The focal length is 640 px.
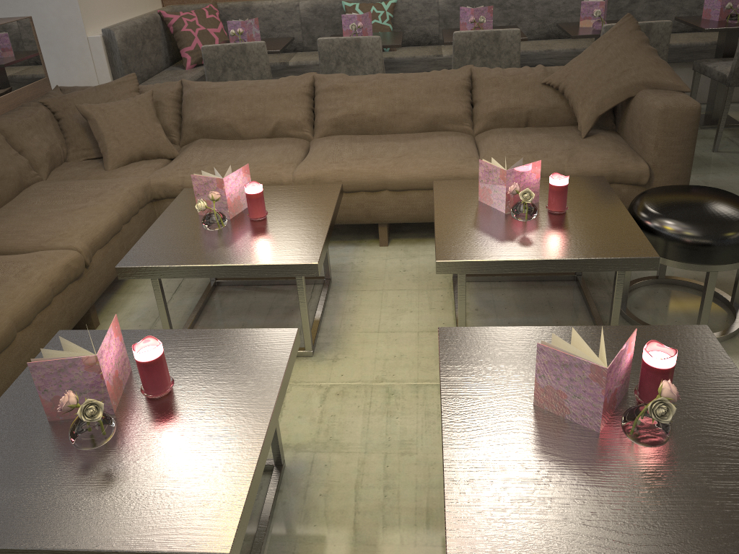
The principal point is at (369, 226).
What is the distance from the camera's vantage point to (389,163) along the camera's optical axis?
110 inches

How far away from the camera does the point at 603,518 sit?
109 centimetres

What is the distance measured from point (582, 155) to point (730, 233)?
33.0 inches

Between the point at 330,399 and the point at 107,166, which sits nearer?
the point at 330,399

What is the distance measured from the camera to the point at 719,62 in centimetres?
381

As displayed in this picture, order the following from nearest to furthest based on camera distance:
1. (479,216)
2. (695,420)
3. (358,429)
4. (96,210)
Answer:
(695,420), (358,429), (479,216), (96,210)

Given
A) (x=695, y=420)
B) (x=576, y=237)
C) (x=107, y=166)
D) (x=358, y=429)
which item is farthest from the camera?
(x=107, y=166)

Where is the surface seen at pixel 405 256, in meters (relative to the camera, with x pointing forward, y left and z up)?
(2.84, -0.16, -0.13)

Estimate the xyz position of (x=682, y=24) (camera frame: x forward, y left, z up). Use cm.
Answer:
(470, -230, 149)

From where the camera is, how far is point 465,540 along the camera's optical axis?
1.07 meters

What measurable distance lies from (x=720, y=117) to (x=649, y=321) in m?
1.99

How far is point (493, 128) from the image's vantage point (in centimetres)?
310

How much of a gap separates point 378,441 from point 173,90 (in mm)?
2199

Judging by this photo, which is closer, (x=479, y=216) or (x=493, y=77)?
(x=479, y=216)

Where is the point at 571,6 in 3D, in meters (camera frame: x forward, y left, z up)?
(4.70, -1.49, 1.62)

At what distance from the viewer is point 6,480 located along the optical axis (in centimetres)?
125

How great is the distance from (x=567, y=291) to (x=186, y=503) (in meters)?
1.75

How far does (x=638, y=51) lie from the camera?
2.77 m

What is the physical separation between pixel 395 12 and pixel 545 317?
10.4 feet

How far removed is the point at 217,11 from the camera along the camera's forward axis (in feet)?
15.9

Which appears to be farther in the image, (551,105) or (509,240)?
(551,105)

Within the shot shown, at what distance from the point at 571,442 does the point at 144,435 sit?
871 mm

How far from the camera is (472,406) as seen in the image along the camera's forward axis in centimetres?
135
